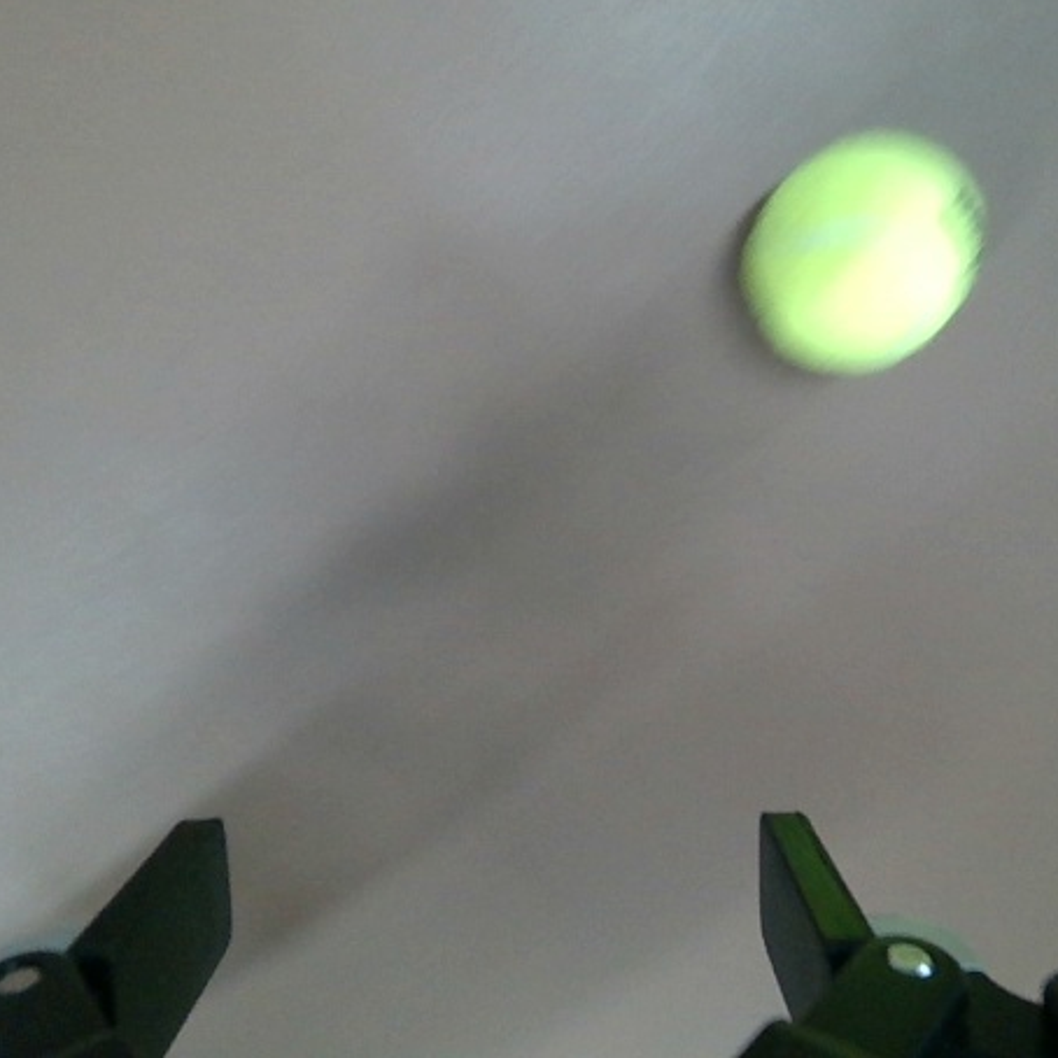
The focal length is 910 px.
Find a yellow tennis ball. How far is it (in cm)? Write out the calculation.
Position in the image: (863, 248)
Endpoints: (804, 166), (929, 341)
Apparent span = √((929 - 804)² + (341 - 166)²) = 215 px
Real span ≈ 6.6 cm
Depth = focal length × real span / apparent span = 910 × 6.6 / 215 = 27.9 cm
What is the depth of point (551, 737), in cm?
38.3
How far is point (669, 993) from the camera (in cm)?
42.6
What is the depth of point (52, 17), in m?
0.301
